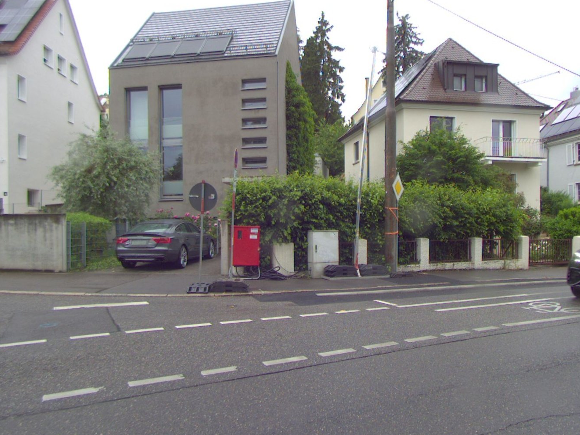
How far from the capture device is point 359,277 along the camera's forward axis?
1097 centimetres

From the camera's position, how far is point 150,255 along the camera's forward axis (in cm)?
1163

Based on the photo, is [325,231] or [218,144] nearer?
[325,231]

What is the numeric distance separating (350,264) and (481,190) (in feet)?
23.5

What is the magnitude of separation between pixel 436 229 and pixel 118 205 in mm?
10923

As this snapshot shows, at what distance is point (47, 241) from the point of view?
11.5 meters

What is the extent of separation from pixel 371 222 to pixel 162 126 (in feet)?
36.9

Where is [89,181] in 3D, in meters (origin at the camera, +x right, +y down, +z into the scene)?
(-6.83, -1.17, 14.64)

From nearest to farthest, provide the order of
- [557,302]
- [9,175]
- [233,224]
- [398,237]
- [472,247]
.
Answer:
[557,302] → [233,224] → [398,237] → [472,247] → [9,175]

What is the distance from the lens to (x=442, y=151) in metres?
18.5

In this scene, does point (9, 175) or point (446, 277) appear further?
point (9, 175)

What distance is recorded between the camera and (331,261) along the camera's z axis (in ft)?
37.7

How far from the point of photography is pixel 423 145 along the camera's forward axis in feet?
62.5

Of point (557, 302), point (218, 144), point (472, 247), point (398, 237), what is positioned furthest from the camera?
point (218, 144)

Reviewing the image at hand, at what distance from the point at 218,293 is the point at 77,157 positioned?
365 inches

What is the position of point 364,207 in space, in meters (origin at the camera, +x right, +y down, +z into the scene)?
(2.19, -0.27, 12.60)

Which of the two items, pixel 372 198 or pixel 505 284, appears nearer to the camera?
pixel 505 284

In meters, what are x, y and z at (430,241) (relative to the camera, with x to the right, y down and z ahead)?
(4.79, 0.77, 14.65)

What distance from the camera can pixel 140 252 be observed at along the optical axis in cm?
1163

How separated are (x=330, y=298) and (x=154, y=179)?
33.3 ft

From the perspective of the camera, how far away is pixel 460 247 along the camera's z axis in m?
14.8

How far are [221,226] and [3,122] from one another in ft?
56.6

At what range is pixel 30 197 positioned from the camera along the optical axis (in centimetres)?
2431
